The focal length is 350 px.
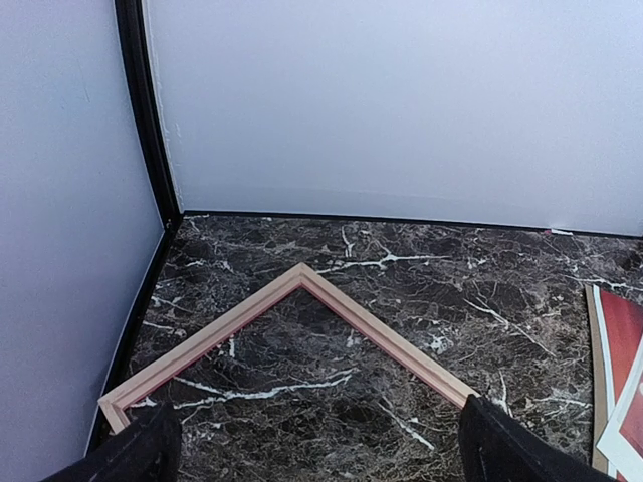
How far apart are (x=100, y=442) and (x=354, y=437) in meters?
0.31

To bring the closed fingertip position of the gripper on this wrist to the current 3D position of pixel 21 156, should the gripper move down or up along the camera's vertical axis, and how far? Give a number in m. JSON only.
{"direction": "up", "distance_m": 0.135}

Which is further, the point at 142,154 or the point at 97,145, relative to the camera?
the point at 142,154

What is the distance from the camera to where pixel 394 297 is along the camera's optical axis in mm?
475

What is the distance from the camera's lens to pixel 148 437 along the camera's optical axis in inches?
2.86

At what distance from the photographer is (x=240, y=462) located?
0.30 metres

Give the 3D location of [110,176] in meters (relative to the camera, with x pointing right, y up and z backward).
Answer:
(-0.282, 0.091, -0.416)

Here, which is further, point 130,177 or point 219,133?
point 219,133

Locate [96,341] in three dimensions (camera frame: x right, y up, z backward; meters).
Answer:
(-0.286, -0.132, -0.382)

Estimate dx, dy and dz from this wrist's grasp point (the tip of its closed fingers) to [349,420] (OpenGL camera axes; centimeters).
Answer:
(3.8, -14.3, -25.3)

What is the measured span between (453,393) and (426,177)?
1.165 ft

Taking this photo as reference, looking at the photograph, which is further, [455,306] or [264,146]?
[264,146]

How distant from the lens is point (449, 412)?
0.35m

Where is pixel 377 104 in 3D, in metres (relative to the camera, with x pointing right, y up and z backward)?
(0.096, 0.204, -0.482)

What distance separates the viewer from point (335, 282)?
49.1 centimetres

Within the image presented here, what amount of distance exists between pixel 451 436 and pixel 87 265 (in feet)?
1.58

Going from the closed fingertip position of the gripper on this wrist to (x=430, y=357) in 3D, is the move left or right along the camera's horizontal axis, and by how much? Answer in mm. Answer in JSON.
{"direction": "right", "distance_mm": 147}

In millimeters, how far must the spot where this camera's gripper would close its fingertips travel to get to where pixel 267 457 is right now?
281

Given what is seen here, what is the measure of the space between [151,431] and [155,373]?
328 mm

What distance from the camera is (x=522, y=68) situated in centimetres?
42.0

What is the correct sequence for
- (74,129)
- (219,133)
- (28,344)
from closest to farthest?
1. (28,344)
2. (74,129)
3. (219,133)

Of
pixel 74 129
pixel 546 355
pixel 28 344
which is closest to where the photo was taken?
pixel 28 344

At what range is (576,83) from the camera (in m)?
0.42

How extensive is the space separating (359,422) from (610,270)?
1.991ft

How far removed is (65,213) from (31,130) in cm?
10.7

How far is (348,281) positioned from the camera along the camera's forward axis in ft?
1.62

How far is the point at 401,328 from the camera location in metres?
0.44
